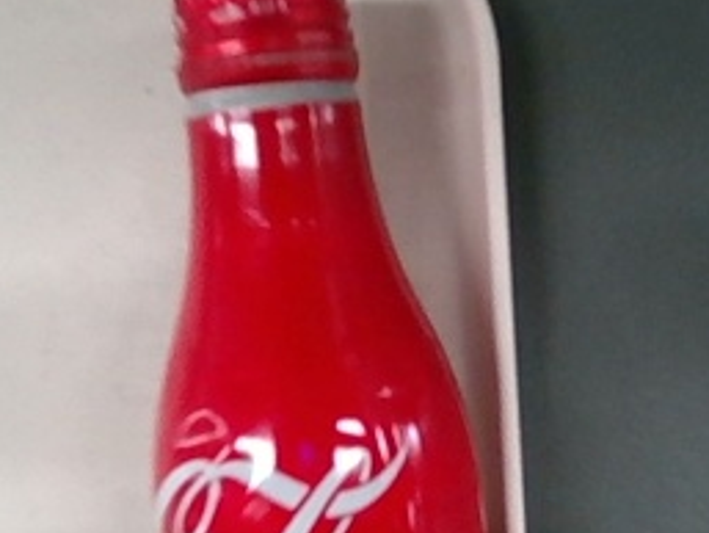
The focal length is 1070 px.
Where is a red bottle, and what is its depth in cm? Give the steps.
Pixel: (318, 487)
Opposite edges: (159, 483), (468, 441)
Size in pixels = sqrt((468 - 159)^2 + (483 - 441)^2) = 312 px
True size: about 4.9 cm
Distance from the camera = focal length * true size / size in pixels = 1070 * 4.9 / 312 = 16.8 cm
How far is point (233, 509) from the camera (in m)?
0.157
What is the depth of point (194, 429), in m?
0.161
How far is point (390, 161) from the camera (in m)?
0.202
